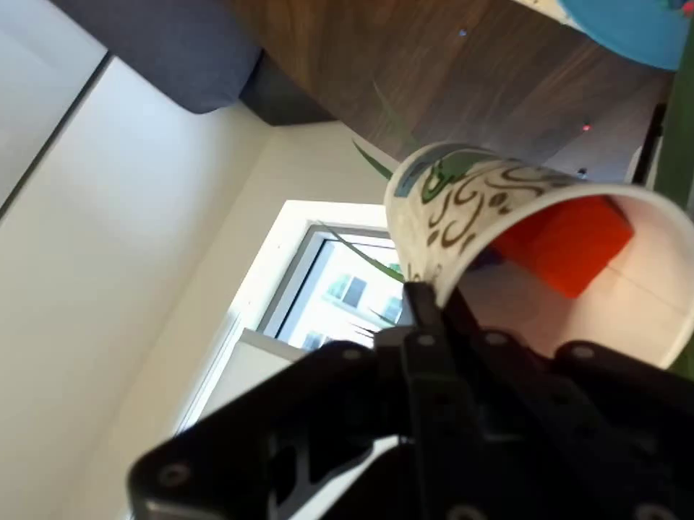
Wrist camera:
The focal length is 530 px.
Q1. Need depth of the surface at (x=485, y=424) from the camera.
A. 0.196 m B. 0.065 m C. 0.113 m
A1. C.

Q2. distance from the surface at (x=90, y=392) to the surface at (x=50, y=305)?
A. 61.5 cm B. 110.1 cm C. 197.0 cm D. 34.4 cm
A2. D.

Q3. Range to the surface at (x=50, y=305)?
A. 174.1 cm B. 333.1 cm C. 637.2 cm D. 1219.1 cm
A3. A.

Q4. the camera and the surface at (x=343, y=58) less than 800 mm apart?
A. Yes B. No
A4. A.

